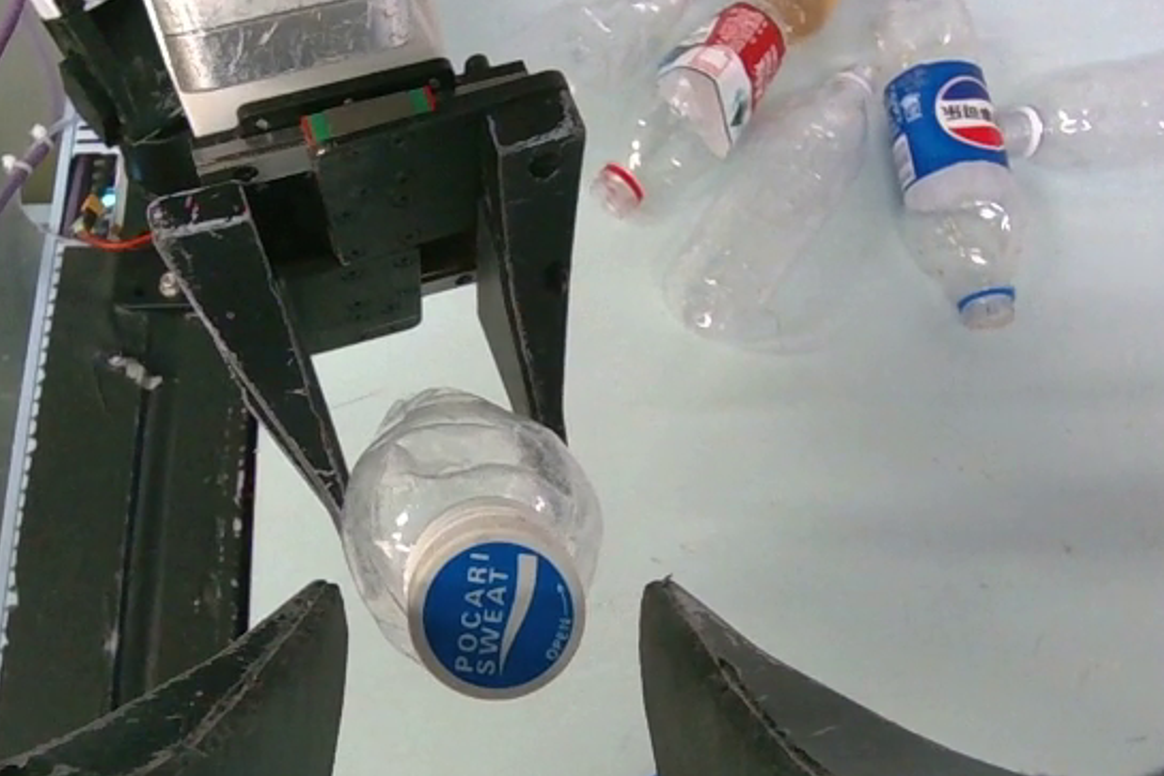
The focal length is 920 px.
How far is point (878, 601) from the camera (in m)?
0.499
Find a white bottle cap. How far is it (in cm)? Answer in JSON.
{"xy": [496, 614], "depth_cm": 14.8}
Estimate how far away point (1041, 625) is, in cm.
49.8
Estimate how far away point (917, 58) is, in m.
0.579
